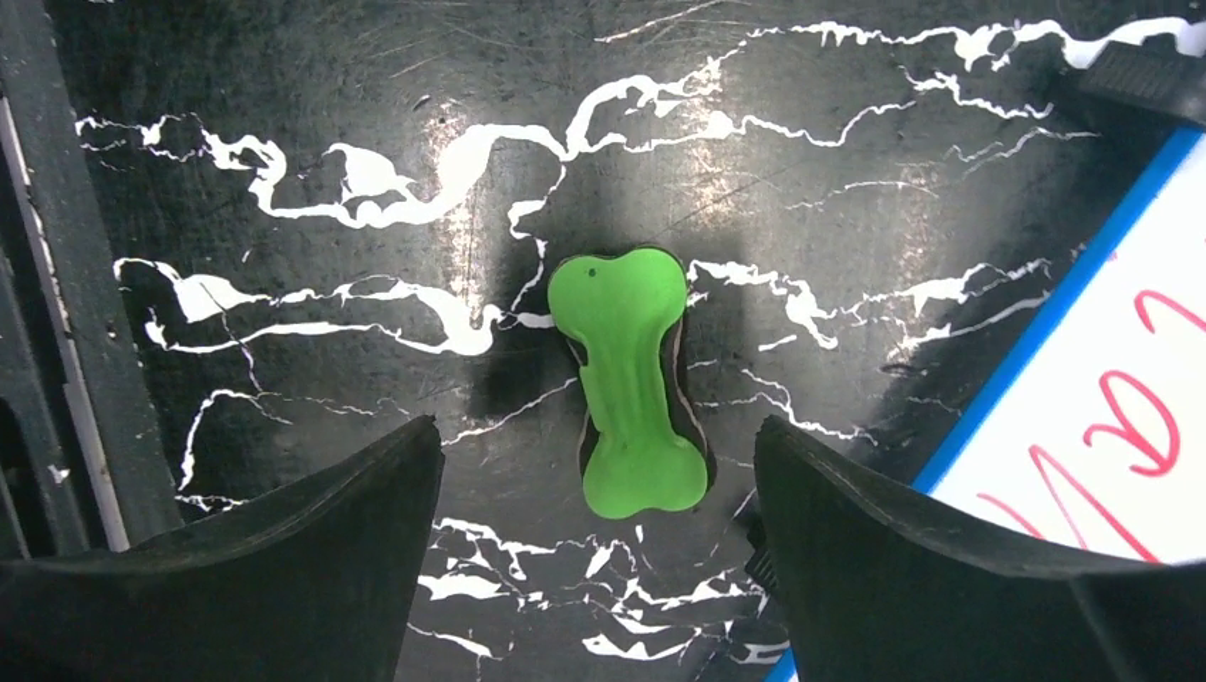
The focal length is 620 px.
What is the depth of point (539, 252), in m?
0.175
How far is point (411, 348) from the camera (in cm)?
18.3
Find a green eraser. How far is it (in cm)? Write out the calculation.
Location: (617, 297)
Opposite edges: (613, 259), (651, 508)
Apparent size = √((651 − 613)² + (508 − 259)²) = 252 px
Real size ≈ 6.9 cm
Distance from the camera = focal length × real size / apparent size = 620 × 6.9 / 252 = 17.0 cm
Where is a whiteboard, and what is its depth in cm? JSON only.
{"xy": [1070, 458], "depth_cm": 14.8}
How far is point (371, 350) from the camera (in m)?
0.183
